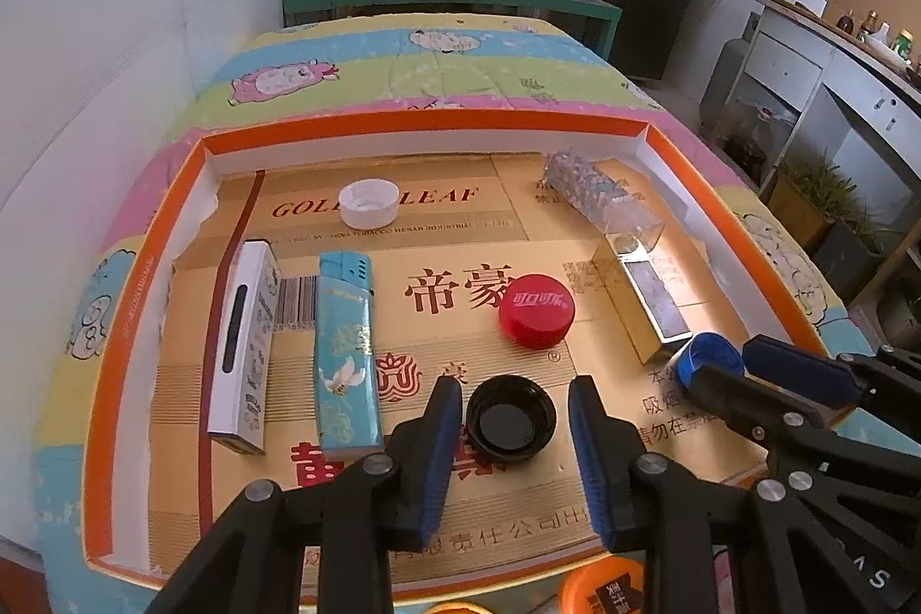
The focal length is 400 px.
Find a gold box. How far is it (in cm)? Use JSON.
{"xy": [658, 330], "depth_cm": 15.6}
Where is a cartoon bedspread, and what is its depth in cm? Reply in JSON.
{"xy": [397, 61], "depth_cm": 35.7}
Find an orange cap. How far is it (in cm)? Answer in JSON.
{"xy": [600, 595], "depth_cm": 9.3}
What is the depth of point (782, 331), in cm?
17.0
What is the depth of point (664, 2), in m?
1.62
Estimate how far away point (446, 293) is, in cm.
16.7
